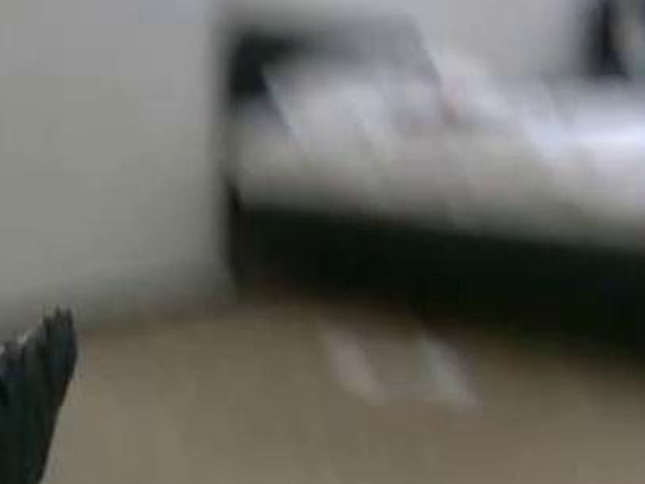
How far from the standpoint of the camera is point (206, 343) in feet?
7.093

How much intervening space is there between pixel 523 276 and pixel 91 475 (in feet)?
4.571

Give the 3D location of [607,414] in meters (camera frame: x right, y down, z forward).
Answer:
(0.636, 0.290, 1.698)

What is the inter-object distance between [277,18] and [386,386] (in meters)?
1.775

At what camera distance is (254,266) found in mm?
3070

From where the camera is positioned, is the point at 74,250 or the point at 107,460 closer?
the point at 107,460

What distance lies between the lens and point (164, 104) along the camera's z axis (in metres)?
2.880

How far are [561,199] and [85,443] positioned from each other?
1.374 metres

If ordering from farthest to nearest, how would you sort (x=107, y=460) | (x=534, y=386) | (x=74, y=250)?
(x=74, y=250)
(x=534, y=386)
(x=107, y=460)

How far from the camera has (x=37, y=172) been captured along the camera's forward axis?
2.495 meters

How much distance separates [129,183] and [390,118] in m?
0.938

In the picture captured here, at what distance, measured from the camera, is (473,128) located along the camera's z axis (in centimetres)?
236.0

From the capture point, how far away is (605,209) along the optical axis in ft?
6.912

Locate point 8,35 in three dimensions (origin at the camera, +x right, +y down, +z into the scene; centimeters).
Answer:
(-94.8, -46.2, 241.0)

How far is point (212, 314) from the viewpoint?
243.4 cm

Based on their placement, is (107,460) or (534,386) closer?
(107,460)

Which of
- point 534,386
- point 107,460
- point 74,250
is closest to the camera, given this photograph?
point 107,460

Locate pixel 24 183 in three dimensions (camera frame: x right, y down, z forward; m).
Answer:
(-0.930, -0.132, 2.460)

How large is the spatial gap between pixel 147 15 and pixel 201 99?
323 mm

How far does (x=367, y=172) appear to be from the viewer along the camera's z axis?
261.7 cm

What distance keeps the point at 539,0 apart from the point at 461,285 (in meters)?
3.167

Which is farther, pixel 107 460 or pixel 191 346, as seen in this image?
pixel 191 346

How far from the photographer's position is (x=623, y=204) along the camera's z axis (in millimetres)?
2070
